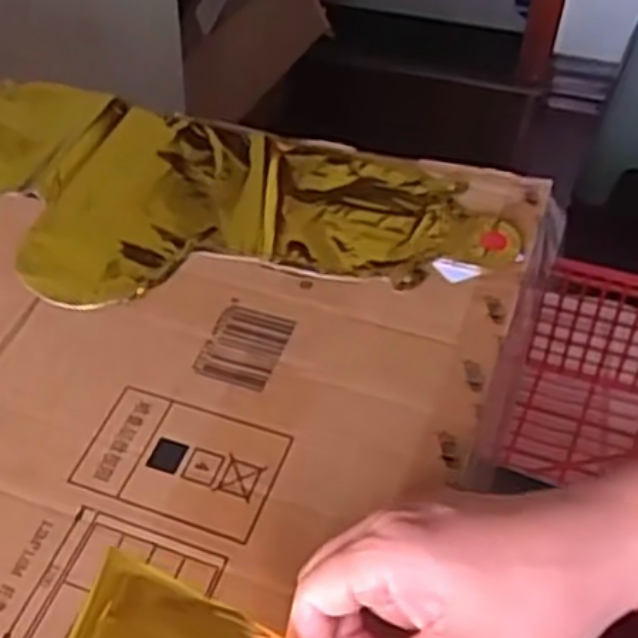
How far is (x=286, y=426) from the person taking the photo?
17.65 inches

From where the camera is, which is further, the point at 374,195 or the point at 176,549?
the point at 374,195

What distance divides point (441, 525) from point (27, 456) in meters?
0.208

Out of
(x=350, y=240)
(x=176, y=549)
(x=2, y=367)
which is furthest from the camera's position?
(x=350, y=240)

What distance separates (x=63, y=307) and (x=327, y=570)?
0.242 m

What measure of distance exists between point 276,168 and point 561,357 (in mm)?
531

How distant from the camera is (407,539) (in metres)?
0.321

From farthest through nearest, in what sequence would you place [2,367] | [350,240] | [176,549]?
[350,240] → [2,367] → [176,549]

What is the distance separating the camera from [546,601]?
308mm

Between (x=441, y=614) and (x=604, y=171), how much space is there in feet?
5.862

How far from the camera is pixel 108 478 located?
16.44 inches

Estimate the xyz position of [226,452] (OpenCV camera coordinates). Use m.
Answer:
(-0.045, 0.064, 0.434)

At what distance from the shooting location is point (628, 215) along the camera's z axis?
6.729 ft

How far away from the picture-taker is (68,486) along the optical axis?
41.1 centimetres

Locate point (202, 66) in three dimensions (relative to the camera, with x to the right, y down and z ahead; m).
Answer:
(-0.252, -0.526, 1.944)

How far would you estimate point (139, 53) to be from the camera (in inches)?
64.80

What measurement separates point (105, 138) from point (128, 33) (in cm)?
117.2

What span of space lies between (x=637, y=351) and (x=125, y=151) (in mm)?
628

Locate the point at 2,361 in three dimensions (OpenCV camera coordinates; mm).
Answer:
(-168, 22, 464)

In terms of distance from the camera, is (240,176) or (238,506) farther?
(240,176)

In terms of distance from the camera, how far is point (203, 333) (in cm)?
49.3

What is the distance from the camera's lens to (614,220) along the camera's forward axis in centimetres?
206.2
